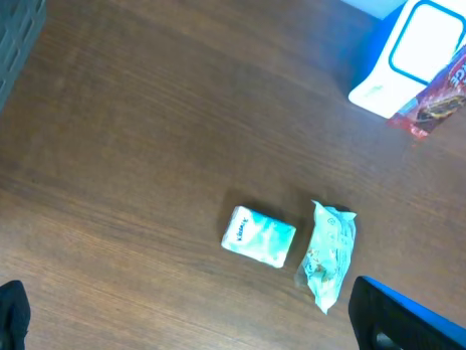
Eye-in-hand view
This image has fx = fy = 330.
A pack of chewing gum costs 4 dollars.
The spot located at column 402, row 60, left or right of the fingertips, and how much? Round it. right by 0.26 metres
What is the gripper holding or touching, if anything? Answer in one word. Nothing
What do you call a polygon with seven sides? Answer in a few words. A heptagon
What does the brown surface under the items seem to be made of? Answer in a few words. Wood or wood-look material
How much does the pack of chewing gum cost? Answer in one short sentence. The pack of chewing gum costs 4 dollars.
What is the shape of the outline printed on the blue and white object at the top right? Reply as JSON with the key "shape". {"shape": "rounded rectangle"}
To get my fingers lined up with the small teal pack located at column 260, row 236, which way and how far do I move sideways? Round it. right by 0.08 metres
